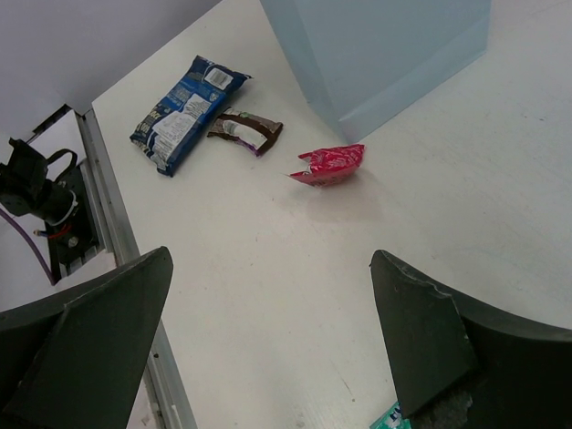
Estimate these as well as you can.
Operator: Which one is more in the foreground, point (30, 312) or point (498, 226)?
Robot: point (30, 312)
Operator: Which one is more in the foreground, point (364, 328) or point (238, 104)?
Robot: point (364, 328)
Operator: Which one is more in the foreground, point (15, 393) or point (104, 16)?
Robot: point (15, 393)
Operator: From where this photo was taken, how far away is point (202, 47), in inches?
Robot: 27.7
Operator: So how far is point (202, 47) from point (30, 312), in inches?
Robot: 28.5
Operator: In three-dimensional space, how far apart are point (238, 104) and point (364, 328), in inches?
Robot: 15.8
